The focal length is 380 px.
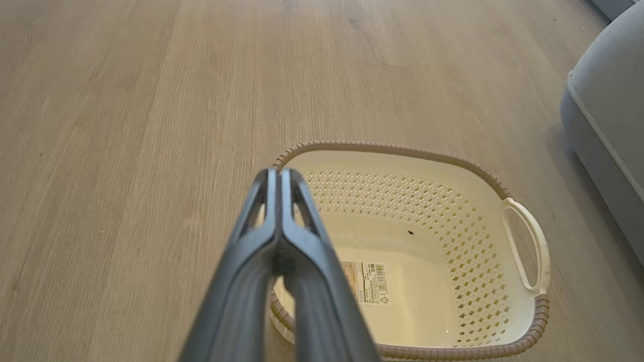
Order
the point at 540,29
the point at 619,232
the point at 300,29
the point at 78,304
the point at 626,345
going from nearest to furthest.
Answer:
the point at 78,304, the point at 626,345, the point at 619,232, the point at 300,29, the point at 540,29

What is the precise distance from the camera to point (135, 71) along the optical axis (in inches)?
27.48

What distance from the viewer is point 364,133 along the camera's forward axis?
70.4 cm

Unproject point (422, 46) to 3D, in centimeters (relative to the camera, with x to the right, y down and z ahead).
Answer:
(23.8, -32.4, 88.5)

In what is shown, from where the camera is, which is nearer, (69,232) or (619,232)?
(69,232)

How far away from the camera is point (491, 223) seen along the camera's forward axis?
49.0 cm

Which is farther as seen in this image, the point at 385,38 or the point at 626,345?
the point at 385,38

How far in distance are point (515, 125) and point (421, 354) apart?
580 mm

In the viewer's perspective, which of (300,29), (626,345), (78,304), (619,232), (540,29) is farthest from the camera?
(540,29)

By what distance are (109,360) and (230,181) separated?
283 millimetres

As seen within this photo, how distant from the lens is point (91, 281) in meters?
0.49

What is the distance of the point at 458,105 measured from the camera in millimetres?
787

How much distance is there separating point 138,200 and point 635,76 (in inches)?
30.15

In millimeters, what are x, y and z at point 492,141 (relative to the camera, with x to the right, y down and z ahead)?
(327, -78, 746)

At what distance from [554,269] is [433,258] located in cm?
19.7

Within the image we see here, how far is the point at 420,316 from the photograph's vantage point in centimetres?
52.5

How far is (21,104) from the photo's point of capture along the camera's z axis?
0.61 m

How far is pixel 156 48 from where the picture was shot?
2.426 feet

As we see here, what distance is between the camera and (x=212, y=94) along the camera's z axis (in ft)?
2.29

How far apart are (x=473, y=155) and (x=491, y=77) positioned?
260 mm

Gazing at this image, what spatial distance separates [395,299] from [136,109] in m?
0.54

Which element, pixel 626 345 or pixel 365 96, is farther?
pixel 365 96

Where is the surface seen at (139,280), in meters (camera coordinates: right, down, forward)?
(-0.245, 0.133, 0.500)
